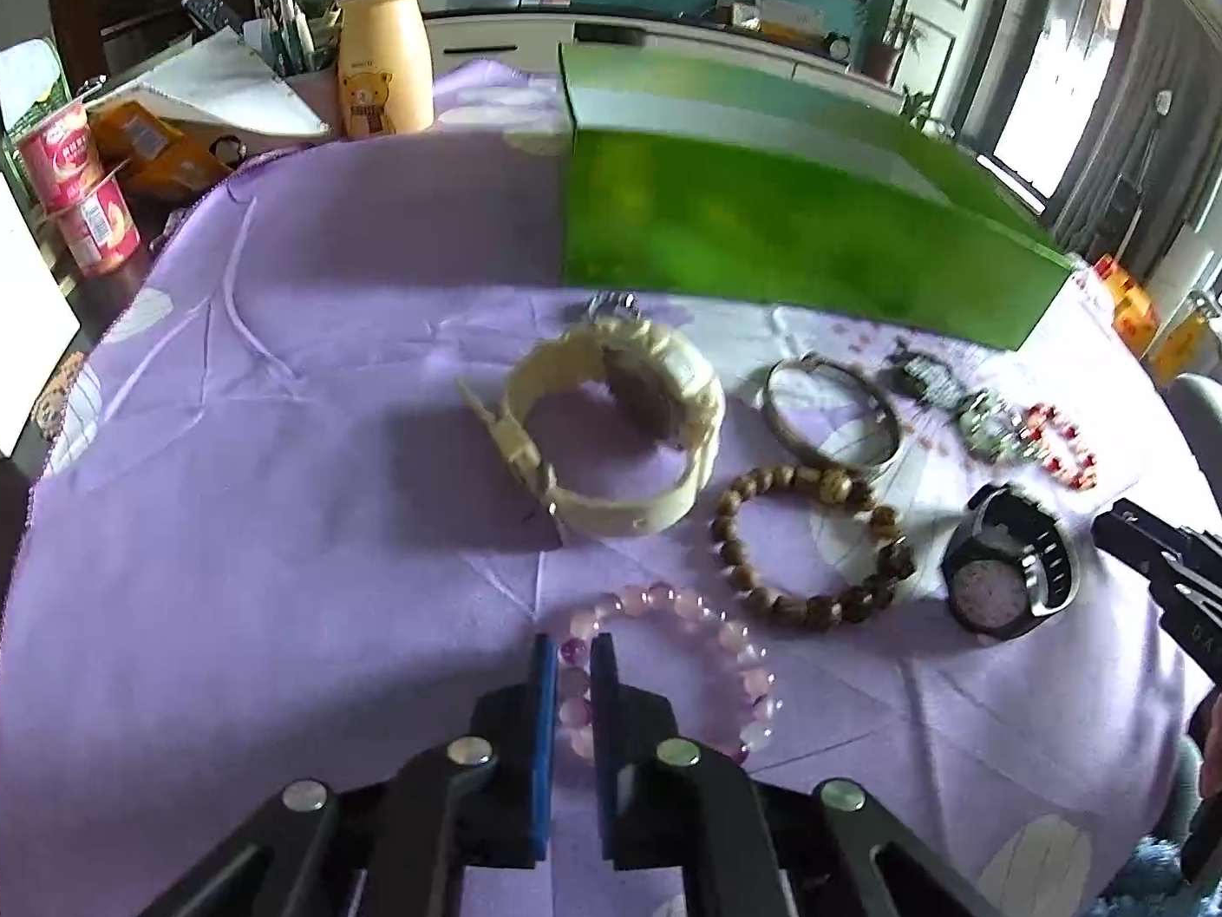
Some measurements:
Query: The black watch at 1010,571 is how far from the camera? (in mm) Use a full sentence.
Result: The distance from the camera to the black watch at 1010,571 is 121 mm.
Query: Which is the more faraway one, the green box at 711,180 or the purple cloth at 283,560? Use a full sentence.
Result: Between the green box at 711,180 and the purple cloth at 283,560, the object deeper in the scene is the green box.
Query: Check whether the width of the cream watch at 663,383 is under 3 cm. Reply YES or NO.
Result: NO.
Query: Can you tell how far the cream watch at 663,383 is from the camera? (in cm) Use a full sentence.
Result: The cream watch at 663,383 has a depth from the camera of 14 cm.
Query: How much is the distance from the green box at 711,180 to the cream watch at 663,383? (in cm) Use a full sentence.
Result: The real-world distance between the green box at 711,180 and the cream watch at 663,383 is approximately 9 cm.
